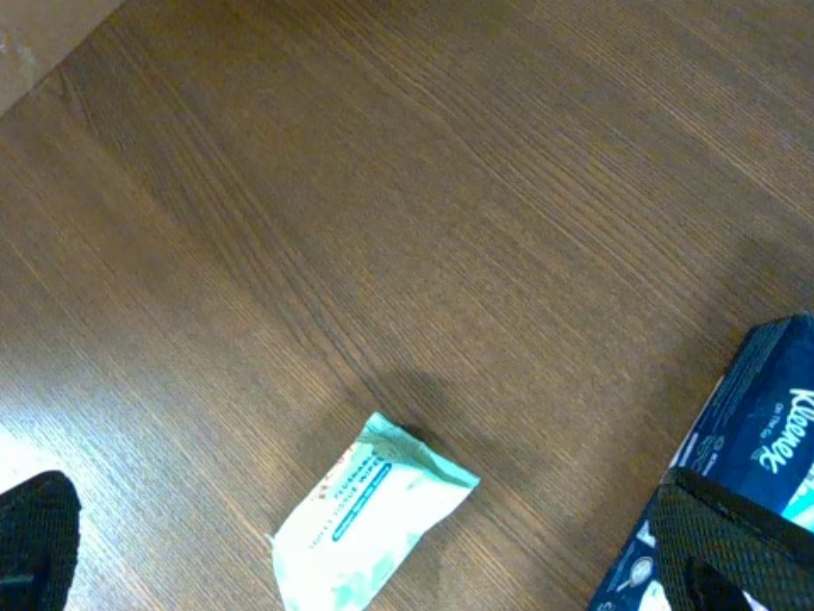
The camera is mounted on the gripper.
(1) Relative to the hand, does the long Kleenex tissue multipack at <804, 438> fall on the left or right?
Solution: Right
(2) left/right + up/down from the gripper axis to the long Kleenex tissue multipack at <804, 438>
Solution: Right: 0.199 m, down: 0.097 m
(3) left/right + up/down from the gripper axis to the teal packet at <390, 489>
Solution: Right: 0.003 m, down: 0.141 m
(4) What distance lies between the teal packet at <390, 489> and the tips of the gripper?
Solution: About 0.203 m
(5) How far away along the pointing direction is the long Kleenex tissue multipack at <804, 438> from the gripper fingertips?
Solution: About 0.134 m
